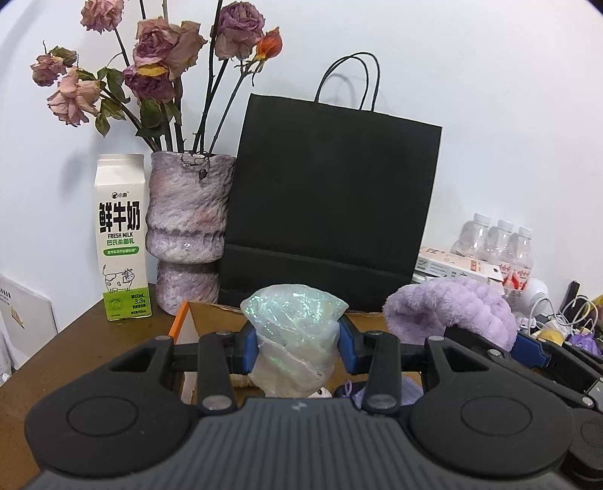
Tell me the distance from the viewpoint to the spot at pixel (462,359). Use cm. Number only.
7.9

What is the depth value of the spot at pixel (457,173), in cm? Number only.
42.2

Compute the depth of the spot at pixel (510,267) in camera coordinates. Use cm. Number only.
41.4

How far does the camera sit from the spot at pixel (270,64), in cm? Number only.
38.4

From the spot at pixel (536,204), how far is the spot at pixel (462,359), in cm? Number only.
57.1

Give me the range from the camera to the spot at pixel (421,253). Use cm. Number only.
39.3

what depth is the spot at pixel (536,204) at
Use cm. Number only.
42.4

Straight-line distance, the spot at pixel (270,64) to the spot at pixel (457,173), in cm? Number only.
36.5

